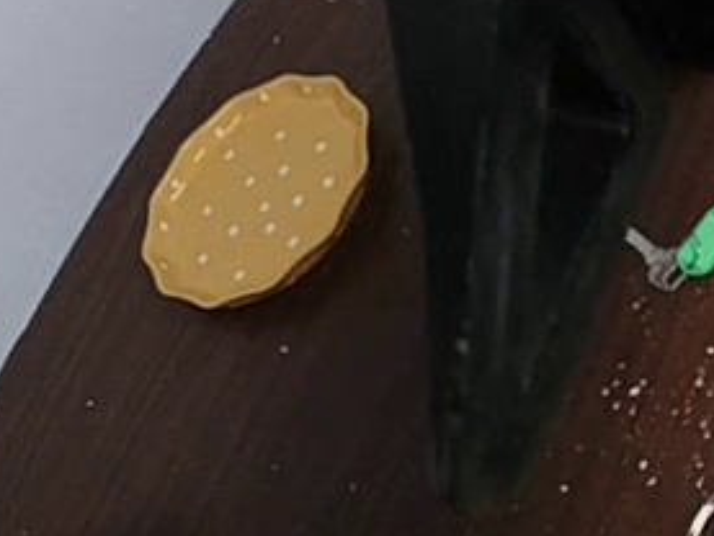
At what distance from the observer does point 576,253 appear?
0.372 feet

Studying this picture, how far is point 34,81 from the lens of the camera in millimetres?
687

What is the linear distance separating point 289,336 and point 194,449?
0.097 meters

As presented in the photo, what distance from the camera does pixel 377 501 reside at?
1.527 ft

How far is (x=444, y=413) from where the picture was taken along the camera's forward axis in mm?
91

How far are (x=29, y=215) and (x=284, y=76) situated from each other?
250 millimetres

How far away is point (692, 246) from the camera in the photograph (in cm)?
43.8

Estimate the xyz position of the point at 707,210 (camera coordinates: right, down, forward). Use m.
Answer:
(0.192, -0.034, 0.450)

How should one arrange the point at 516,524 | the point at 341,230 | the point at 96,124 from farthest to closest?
the point at 96,124
the point at 341,230
the point at 516,524

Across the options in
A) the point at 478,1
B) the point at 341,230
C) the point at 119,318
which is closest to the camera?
the point at 478,1

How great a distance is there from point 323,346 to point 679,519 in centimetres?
24.6

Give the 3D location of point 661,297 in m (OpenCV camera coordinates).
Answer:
(0.161, 0.015, 0.439)

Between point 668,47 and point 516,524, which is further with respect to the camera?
point 516,524

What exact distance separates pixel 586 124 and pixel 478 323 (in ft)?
0.147

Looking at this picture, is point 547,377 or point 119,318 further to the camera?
point 119,318

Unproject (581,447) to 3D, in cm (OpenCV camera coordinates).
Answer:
(11.2, 9.1, 42.1)

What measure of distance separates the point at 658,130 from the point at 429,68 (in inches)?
2.05

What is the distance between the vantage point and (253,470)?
0.520m

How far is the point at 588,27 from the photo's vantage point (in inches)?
3.86

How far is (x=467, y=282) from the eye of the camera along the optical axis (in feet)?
0.288

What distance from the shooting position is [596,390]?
0.430 meters

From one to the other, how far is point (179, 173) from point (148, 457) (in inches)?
8.90

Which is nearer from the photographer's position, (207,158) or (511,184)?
(511,184)
